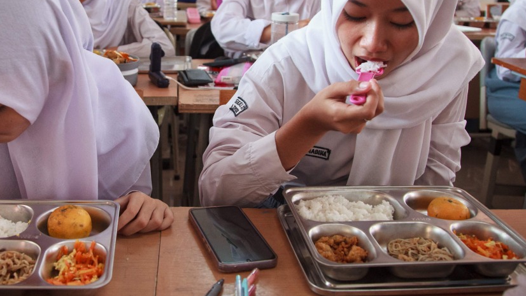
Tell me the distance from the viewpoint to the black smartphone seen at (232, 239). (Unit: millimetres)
Depth: 713mm.
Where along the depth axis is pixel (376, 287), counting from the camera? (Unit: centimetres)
Depth: 62.8cm.
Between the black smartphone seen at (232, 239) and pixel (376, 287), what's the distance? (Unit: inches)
Somewhere around 6.6in.
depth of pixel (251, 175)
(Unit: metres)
0.820m, roughly.
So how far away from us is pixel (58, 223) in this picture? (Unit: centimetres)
The camera is 69.9cm from pixel (58, 223).
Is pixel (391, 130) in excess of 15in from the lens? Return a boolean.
True
